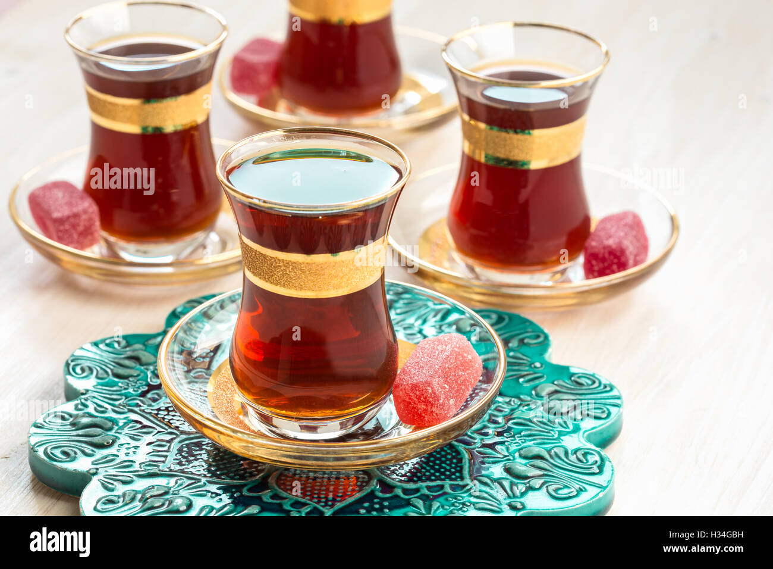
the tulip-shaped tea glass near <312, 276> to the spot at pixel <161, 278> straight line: 5 inches
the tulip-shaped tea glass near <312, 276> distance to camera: 18 inches
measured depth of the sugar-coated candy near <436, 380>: 18 inches
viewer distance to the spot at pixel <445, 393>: 18 inches
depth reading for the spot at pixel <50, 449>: 18 inches
